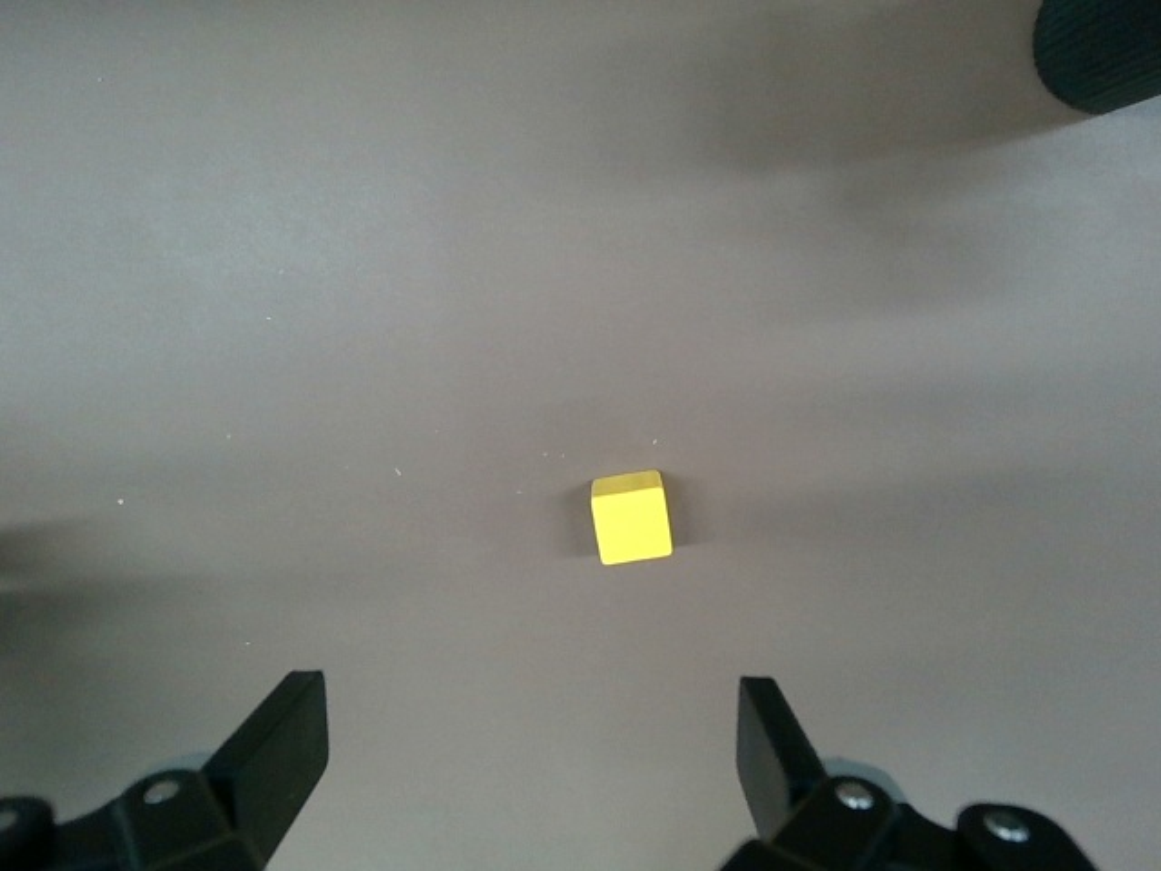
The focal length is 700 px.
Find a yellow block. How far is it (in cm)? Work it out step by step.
Pixel: (630, 516)
Edge pixels: (623, 474), (637, 560)
Size in pixels = √((637 − 623)² + (560 − 474)²) = 87 px
True size ≈ 6.2 cm
Distance = focal length × true size / size in pixels = 700 × 6.2 / 87 = 49.9 cm
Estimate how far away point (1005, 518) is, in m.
0.508
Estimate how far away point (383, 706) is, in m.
0.563
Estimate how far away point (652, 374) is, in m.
0.497
